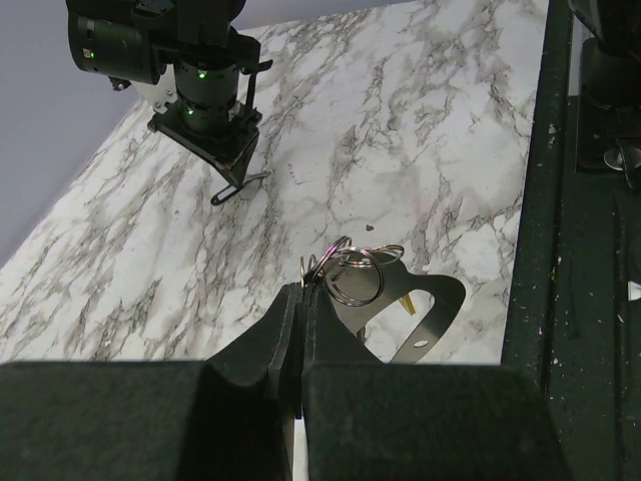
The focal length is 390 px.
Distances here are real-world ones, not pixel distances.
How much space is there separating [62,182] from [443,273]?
0.664 meters

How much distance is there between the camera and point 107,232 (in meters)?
0.558

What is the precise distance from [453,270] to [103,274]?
0.434 m

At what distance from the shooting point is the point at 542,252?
0.337m

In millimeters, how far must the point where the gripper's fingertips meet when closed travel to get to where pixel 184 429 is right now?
114

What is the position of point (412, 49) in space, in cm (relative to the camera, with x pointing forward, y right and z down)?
(56.0, 12.7, -28.1)

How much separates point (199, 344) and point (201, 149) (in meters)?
0.198

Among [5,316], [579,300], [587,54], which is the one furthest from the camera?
[5,316]

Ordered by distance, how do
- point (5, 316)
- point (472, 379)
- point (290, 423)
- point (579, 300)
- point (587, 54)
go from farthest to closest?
point (5, 316)
point (587, 54)
point (579, 300)
point (290, 423)
point (472, 379)

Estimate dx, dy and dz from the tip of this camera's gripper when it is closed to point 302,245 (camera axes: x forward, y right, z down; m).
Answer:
(0.276, -0.016, -0.019)

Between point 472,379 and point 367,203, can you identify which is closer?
point 472,379

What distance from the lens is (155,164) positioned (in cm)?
61.7

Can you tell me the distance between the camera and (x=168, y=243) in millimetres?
501

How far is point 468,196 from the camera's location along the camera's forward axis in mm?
390

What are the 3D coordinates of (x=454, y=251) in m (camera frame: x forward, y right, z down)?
(0.362, 0.120, 0.005)

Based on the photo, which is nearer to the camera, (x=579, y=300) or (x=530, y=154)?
(x=579, y=300)

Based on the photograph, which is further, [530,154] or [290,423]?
[530,154]

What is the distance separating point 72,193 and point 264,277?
17.61 inches

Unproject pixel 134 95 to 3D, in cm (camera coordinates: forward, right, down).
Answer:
(77.8, -37.8, -29.9)

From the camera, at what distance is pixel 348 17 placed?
0.678m

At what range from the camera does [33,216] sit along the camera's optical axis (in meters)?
0.644

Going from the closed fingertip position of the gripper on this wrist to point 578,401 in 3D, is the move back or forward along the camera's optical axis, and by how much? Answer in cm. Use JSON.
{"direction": "forward", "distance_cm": 11.9}

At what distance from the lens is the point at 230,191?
1.683 feet

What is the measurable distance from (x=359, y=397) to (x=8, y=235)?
0.773m

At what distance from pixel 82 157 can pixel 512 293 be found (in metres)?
0.731

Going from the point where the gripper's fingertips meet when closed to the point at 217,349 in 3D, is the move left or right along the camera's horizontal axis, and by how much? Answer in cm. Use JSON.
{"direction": "left", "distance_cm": 9.8}

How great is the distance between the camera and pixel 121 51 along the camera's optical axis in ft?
0.987
